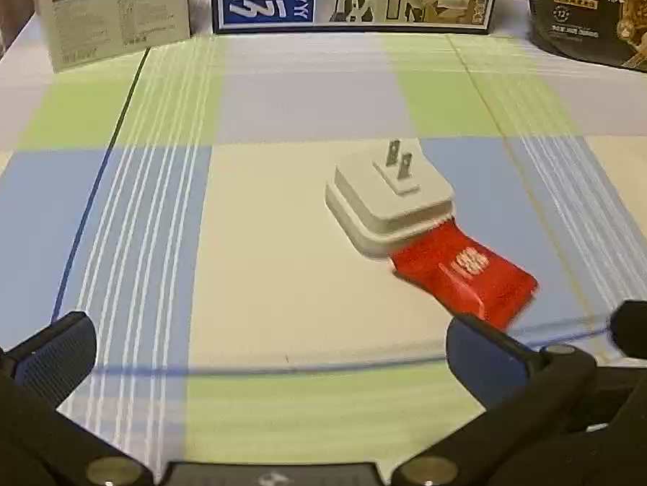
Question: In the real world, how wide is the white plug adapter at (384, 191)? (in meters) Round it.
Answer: 0.06 m

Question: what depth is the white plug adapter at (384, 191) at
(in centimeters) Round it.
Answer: 29 cm

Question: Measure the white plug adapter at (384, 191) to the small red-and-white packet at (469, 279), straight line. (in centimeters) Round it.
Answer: 7 cm

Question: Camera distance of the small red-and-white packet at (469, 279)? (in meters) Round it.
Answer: 0.25 m

